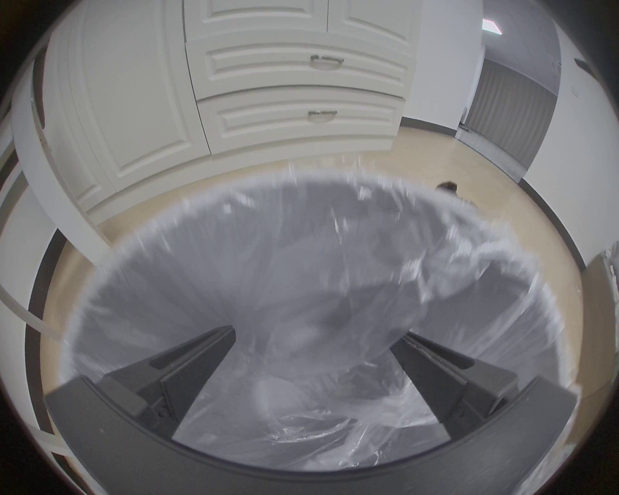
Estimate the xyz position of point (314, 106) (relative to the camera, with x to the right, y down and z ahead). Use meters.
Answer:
(0.019, -0.483, 0.464)

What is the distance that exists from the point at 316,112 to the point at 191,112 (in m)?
0.40

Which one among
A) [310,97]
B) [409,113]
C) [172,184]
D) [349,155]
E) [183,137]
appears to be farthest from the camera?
[409,113]

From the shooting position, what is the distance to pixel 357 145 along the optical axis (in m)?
0.65

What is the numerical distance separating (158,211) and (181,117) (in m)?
0.30

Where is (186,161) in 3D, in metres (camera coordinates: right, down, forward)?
(-0.419, -0.296, 0.452)

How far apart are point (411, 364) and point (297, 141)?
0.68m

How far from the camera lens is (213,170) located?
52.1cm

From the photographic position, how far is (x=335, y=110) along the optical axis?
0.49 metres

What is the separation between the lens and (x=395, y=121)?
58.6 cm

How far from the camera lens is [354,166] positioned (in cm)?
58.5

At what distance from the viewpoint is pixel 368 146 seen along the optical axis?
26.44 inches

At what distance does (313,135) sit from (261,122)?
19.8cm

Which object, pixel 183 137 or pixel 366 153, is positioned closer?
pixel 183 137

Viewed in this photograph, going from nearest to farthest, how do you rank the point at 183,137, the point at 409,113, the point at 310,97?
1. the point at 183,137
2. the point at 310,97
3. the point at 409,113

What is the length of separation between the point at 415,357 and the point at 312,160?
0.66 meters

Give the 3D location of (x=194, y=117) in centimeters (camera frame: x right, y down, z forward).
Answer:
(-34.2, -38.9, 35.4)

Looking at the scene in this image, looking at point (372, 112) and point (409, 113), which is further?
point (409, 113)

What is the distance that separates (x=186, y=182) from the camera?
507 mm

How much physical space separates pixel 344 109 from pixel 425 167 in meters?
0.46

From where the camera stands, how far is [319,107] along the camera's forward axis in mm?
469

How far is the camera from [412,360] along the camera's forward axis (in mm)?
65

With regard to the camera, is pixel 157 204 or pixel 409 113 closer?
pixel 157 204
